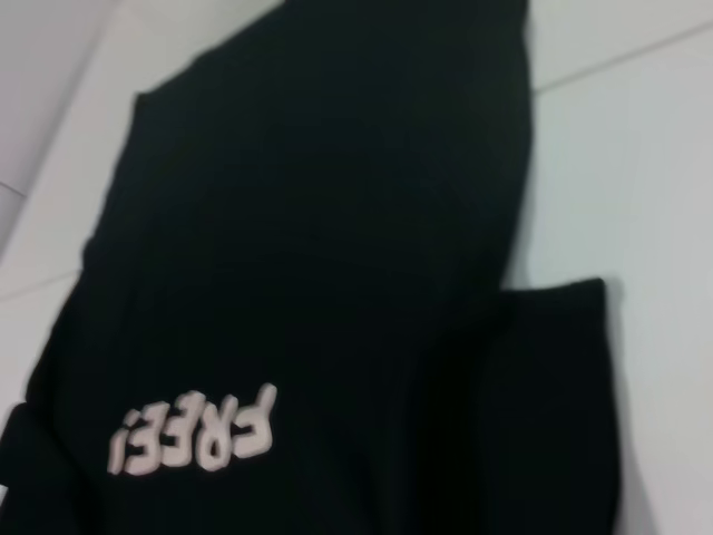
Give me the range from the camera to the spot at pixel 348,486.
376 mm, roughly.
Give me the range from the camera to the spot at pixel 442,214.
431 mm, roughly.
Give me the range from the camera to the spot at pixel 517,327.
356 mm, roughly.
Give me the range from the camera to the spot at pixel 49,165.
989 mm, roughly.
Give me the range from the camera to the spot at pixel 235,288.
538 mm, roughly.
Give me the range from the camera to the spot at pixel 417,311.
405 mm, roughly.
